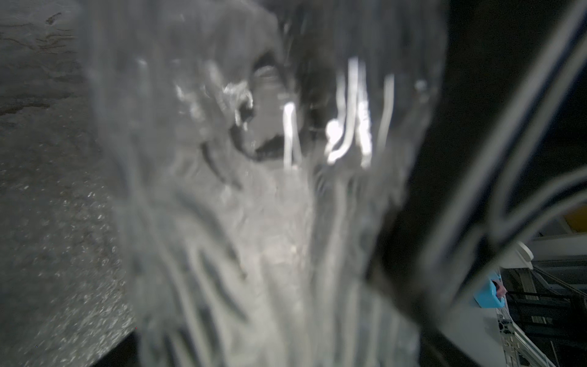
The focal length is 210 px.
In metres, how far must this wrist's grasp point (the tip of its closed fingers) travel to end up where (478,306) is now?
0.691

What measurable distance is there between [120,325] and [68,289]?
0.050 metres

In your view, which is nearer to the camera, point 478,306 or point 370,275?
point 370,275

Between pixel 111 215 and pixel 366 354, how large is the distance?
0.779 feet

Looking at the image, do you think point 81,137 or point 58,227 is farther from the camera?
point 81,137

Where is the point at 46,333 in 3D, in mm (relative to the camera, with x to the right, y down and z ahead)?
(-184, 113, 155)

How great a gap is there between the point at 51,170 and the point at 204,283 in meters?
0.194

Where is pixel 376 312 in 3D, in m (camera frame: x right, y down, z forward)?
(0.033, 0.048, 0.077)

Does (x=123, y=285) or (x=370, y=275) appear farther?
(x=123, y=285)

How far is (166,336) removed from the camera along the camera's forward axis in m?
0.062

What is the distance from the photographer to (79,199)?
191 mm

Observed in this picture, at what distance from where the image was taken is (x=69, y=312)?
0.540 ft

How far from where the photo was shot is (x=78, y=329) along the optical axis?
16.4cm

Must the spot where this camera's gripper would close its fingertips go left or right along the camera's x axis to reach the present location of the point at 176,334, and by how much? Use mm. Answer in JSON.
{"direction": "left", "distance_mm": 35}

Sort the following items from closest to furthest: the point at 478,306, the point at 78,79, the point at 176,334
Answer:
the point at 176,334
the point at 78,79
the point at 478,306

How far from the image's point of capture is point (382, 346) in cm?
7.7

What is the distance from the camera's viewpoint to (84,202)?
7.58 inches

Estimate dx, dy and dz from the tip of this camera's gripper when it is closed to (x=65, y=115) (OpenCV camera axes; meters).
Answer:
(-0.228, -0.107, 0.112)

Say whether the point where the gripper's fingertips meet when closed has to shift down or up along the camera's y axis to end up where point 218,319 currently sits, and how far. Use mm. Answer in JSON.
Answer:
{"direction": "down", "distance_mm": 29}

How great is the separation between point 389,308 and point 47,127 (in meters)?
0.309

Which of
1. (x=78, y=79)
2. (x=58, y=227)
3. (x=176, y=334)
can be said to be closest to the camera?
(x=176, y=334)

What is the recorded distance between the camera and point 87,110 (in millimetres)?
219

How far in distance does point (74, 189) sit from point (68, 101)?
0.300 ft

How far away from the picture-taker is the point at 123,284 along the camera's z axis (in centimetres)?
18.7

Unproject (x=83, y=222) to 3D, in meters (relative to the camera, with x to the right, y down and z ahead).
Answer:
(-0.189, 0.041, 0.188)

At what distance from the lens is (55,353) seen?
0.505ft
